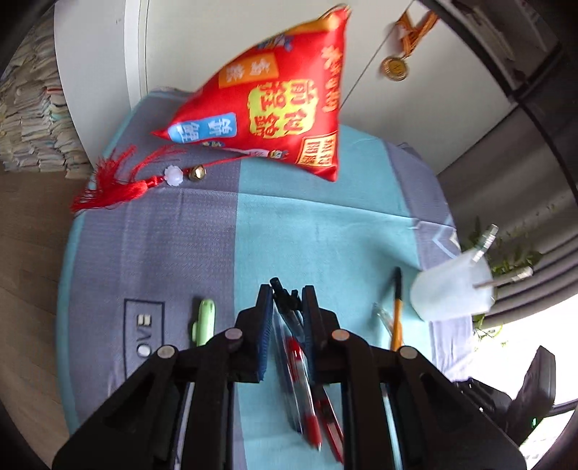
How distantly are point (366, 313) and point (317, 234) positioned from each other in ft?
0.341

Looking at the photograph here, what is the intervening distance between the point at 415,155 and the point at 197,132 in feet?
1.543

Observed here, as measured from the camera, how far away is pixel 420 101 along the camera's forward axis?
459 millimetres

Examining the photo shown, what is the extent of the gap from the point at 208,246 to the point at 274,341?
0.343 feet

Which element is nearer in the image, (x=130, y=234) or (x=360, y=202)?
(x=130, y=234)

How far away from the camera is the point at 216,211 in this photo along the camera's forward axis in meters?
0.210

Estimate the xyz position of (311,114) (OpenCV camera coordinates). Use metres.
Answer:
(0.020, -0.112, 0.181)

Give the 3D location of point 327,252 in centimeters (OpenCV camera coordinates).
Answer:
(4.0, 1.8, 23.6)

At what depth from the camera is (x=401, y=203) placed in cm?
31.5

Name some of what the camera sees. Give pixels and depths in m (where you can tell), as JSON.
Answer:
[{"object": "red tassel", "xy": [108, 184], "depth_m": 0.172}, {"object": "black pen", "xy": [284, 292]}]

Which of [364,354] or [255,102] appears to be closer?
[364,354]

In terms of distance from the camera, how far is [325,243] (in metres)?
0.238

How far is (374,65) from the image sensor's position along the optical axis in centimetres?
38.4

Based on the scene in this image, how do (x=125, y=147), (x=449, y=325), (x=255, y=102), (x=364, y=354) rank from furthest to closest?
(x=449, y=325), (x=125, y=147), (x=255, y=102), (x=364, y=354)

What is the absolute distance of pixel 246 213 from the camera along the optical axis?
220mm

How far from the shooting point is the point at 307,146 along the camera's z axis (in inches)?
8.37

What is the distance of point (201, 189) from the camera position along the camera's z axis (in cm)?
21.1

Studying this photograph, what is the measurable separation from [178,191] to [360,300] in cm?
22.4
